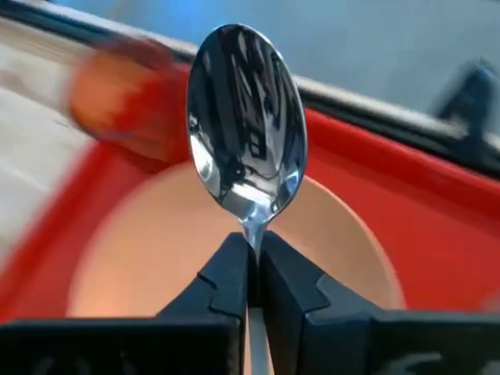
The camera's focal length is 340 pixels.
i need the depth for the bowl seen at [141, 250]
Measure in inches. 11.6 in, roughly.
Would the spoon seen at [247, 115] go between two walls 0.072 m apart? Yes.
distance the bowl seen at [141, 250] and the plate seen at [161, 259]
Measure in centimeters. About 2.1 cm.
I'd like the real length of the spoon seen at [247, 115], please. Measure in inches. It measures roughly 2.9 in.
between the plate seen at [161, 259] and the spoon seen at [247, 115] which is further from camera The plate is further away.
